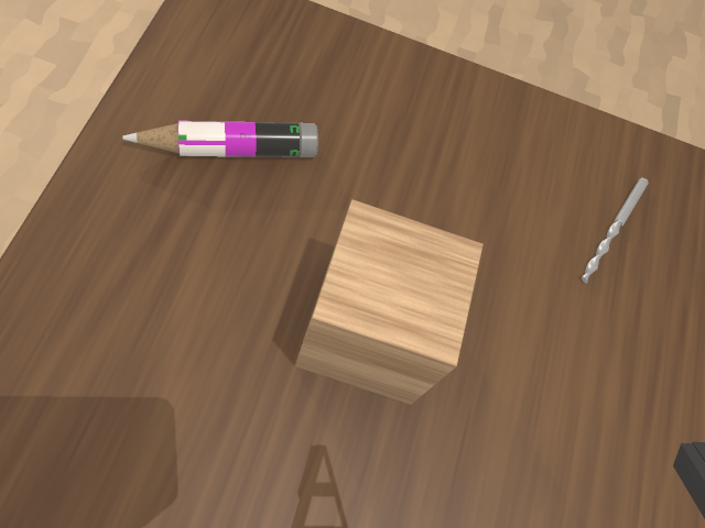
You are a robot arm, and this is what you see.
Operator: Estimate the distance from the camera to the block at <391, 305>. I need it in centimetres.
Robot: 23 cm
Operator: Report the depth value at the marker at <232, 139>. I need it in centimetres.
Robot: 30 cm
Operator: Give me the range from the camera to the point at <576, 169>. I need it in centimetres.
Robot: 35 cm
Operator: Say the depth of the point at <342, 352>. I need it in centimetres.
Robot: 25 cm
